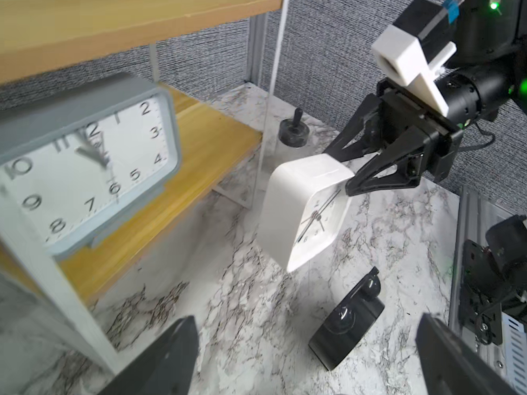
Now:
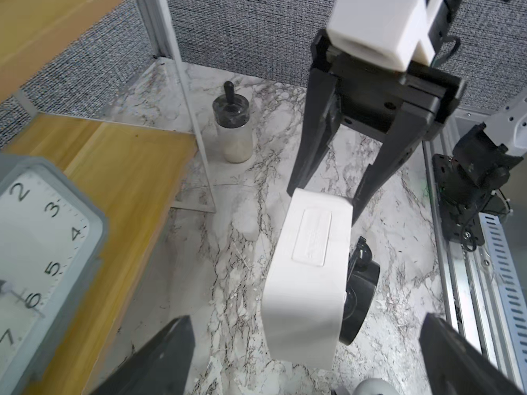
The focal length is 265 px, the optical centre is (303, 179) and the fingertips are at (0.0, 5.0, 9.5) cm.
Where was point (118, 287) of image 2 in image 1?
[168, 212]
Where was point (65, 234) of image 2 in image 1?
[152, 155]
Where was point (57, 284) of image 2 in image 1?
[132, 187]
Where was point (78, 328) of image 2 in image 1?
[127, 229]
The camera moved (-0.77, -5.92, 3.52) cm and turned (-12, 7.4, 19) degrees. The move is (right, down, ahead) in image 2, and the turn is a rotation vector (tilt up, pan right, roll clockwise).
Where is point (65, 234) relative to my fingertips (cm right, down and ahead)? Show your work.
Same point in image 1: (152, 155)
Lens distortion: small
Without the rotation = (152, 155) rotated by (12, -7.4, -19) degrees = (90, 157)
Shift in y = 157 - 234 = -77 px
Pixels from centre = 157 - 179 = -22 px
Depth = (focal length * move down - pixels from centre * move ahead) / shift = (265 * (-5.92) - (-22) * 3.52) / (-77) = (-1568.8 - (-77.44)) / (-77) = -1491.36 / (-77) = 19.4 cm
Right of the camera: about -17.5 cm
Down from the camera: about 3.7 cm
Offset = (right, down, depth) - fingertips = (-17.5, 3.7, 19.4) - (0.0, 5.0, 9.5) = (-17.5, -1.3, 9.9) cm
Between the fingers? no
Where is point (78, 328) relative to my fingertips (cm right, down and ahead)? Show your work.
Same point in image 1: (127, 229)
Lens distortion: small
Without the rotation = (127, 229) rotated by (12, -7.4, -19) degrees = (101, 239)
Shift in y = 239 - 328 = -89 px
Pixels from centre = 239 - 179 = 60 px
Depth = (focal length * move down - pixels from centre * move ahead) / shift = (265 * (-5.92) - 60 * 3.52) / (-89) = (-1568.8 - 211.2) / (-89) = -1780 / (-89) = 20.0 cm
Right of the camera: about -17.1 cm
Down from the camera: about 10.6 cm
Offset = (right, down, depth) - fingertips = (-17.1, 10.6, 20.0) - (0.0, 5.0, 9.5) = (-17.1, 5.6, 10.5) cm
Between the fingers? no
